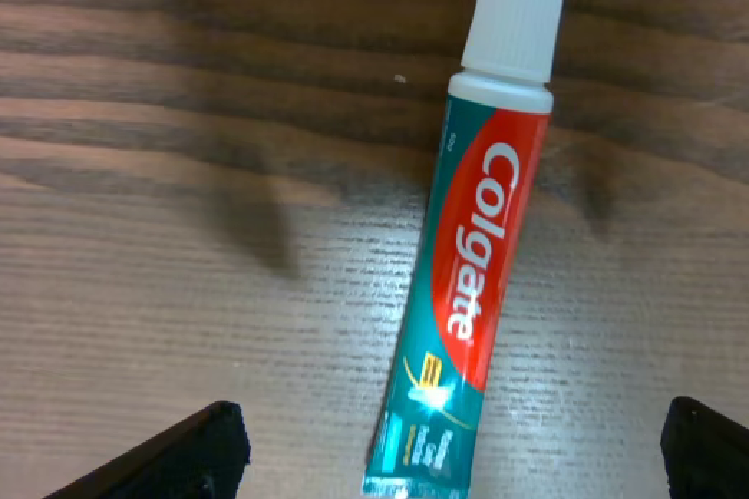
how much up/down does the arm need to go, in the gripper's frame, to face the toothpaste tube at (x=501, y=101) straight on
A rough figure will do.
6 centimetres up in the tool frame.

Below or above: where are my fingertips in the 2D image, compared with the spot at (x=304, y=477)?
In the 2D image, the fingertips are above the spot at (x=304, y=477).

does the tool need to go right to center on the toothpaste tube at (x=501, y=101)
Yes

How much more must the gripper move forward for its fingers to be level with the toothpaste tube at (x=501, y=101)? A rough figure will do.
I'd say 2 centimetres.

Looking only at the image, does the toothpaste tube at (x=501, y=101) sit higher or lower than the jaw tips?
The toothpaste tube at (x=501, y=101) is higher in the image.

